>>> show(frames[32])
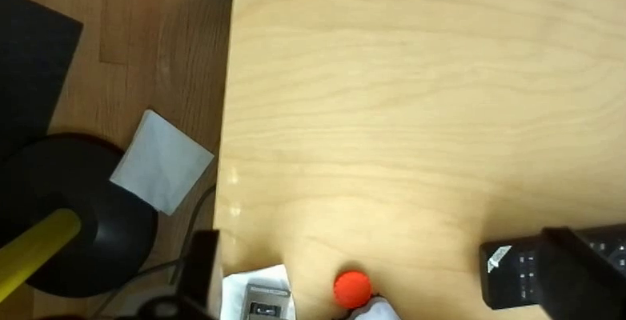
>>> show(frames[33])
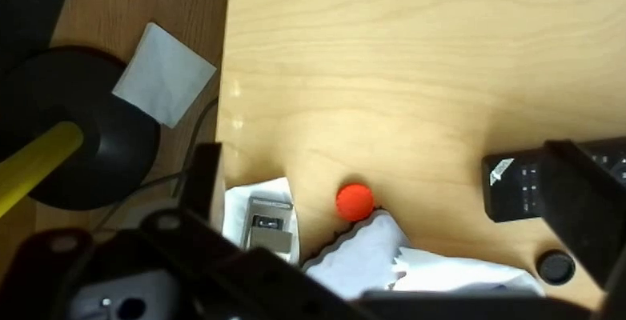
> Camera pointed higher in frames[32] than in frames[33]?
yes
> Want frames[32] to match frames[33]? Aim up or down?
down
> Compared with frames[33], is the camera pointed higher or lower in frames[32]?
higher
